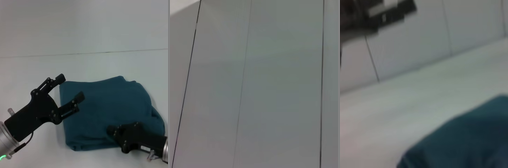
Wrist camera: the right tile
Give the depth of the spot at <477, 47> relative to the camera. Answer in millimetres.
1129 millimeters

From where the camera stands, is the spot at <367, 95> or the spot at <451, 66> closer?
The spot at <367, 95>

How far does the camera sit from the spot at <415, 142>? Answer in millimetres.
363 millimeters

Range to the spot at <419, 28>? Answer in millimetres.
921 millimeters

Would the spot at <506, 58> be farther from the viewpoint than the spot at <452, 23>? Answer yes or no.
No

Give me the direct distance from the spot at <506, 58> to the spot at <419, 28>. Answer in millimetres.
383 millimeters

